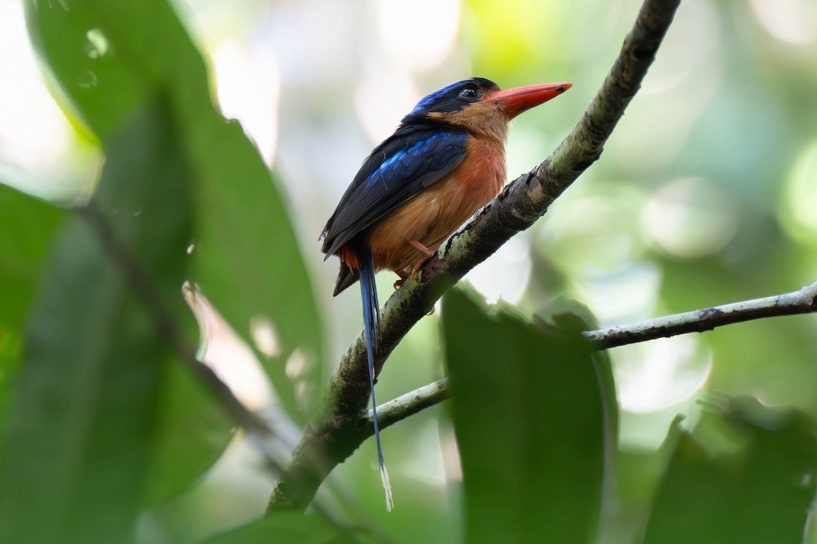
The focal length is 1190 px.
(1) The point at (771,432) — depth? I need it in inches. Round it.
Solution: Looks like 10 in.
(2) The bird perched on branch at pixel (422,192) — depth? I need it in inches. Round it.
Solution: Looks like 21 in.
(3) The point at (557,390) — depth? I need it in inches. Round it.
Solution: Looks like 10 in.
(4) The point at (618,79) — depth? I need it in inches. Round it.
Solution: Looks like 13 in.
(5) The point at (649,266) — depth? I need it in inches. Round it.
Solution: Looks like 29 in.
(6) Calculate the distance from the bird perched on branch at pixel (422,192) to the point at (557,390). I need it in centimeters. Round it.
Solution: About 29 cm.
